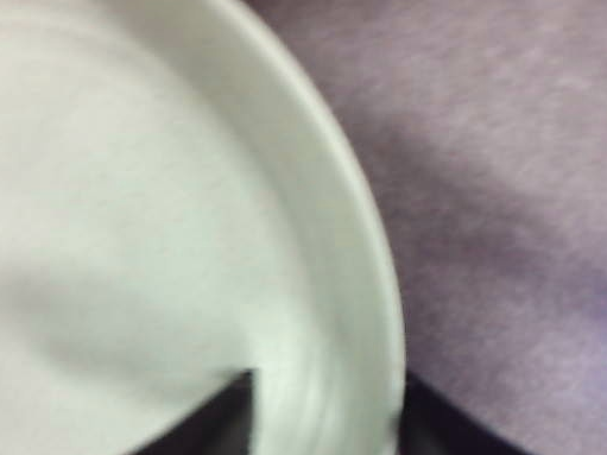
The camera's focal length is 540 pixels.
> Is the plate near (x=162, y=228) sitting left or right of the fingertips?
left
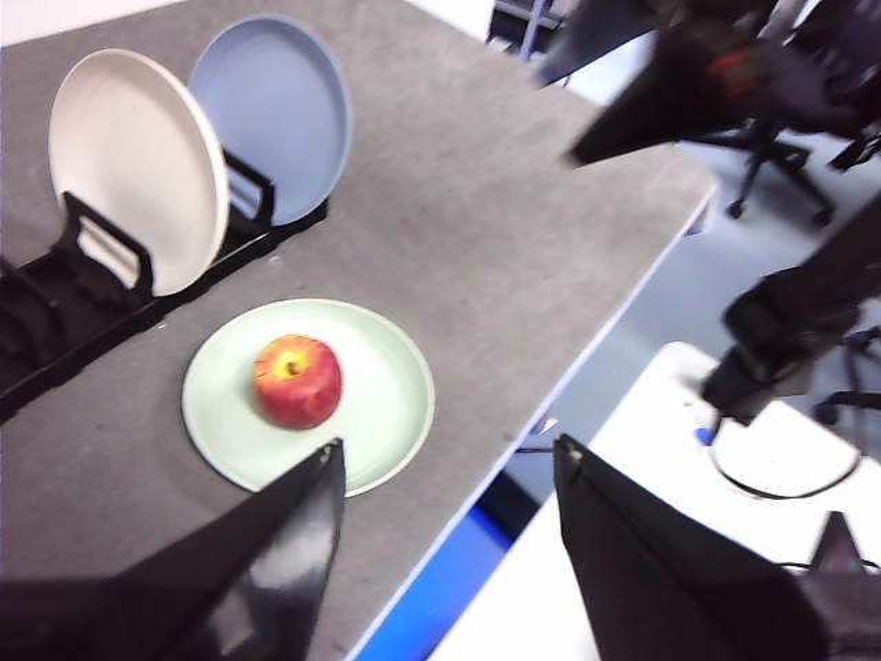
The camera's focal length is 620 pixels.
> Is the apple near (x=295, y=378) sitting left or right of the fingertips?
left
